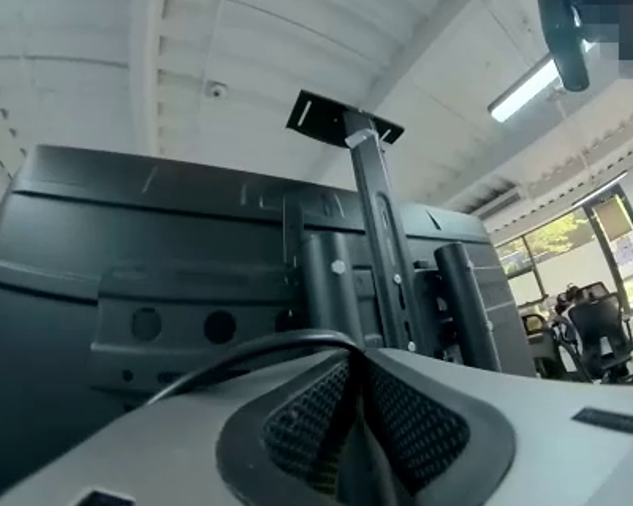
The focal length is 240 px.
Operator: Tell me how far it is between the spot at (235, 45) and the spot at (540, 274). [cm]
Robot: 656.5 cm.
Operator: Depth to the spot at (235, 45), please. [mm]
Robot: 1114 mm.
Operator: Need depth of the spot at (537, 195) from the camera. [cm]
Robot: 287.0 cm.
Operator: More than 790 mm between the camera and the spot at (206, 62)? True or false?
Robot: True.
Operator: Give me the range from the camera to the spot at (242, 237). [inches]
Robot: 14.2 in.
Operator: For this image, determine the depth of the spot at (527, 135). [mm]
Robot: 1725 mm.
